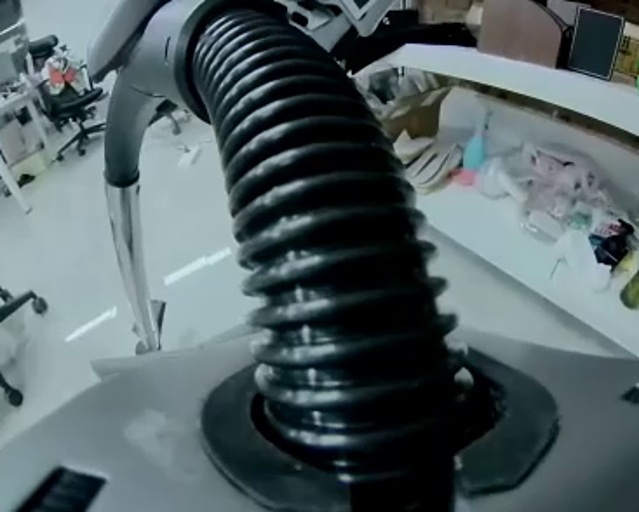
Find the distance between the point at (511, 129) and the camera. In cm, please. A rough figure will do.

81 cm or so.

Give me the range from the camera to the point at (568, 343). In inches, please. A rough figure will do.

Close to 21 in.

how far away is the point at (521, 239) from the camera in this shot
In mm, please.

Somewhere near 558 mm.

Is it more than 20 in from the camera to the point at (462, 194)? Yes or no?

yes

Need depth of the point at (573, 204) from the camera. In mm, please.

Roughly 521 mm from the viewpoint.

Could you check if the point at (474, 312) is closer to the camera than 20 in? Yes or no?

no

